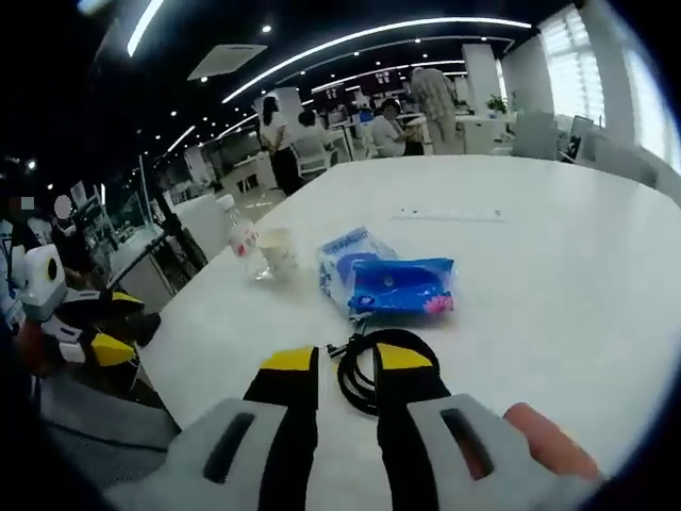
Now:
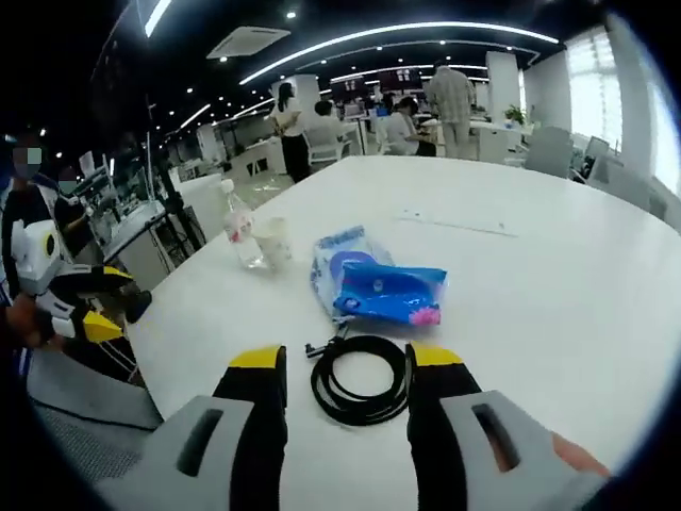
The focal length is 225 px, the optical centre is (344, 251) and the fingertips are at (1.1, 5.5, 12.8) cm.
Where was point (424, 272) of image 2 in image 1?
[430, 262]
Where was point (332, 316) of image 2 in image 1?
[348, 315]
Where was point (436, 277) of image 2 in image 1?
[443, 266]
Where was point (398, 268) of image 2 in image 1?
[406, 262]
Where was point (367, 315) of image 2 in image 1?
[383, 310]
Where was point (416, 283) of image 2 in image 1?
[425, 274]
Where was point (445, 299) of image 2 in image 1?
[455, 286]
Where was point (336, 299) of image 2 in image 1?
[350, 299]
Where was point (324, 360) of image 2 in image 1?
[347, 358]
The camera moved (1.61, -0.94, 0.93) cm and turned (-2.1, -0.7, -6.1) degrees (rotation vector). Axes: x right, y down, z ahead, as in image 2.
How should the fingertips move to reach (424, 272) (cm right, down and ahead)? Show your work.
Match in image 1: (430, 262)
Lens distortion: small
Corrected for the turn = (430, 262) rotated by (2.1, 0.7, 6.1) degrees = (432, 263)
Disparity in y = 263 - 272 = -9 px, too small to triangulate
Estimated depth ≈ 25.9 cm
Right of the camera ≈ 9.6 cm
Down from the camera ≈ 2.4 cm
Offset = (right, down, depth) - fingertips = (9.6, 2.4, 25.9) - (1.1, 5.5, 12.8) = (8.5, -3.1, 13.1) cm
Between the fingers? no
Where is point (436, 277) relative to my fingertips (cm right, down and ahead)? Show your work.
Match in image 1: (443, 266)
Lens distortion: small
Corrected for the turn = (443, 266) rotated by (2.1, 0.7, 6.1) degrees = (444, 268)
Disparity in y = 268 - 277 = -9 px, too small to triangulate
Estimated depth ≈ 25.3 cm
Right of the camera ≈ 11.1 cm
Down from the camera ≈ 3.1 cm
Offset = (right, down, depth) - fingertips = (11.1, 3.1, 25.3) - (1.1, 5.5, 12.8) = (10.0, -2.4, 12.5) cm
Between the fingers? no
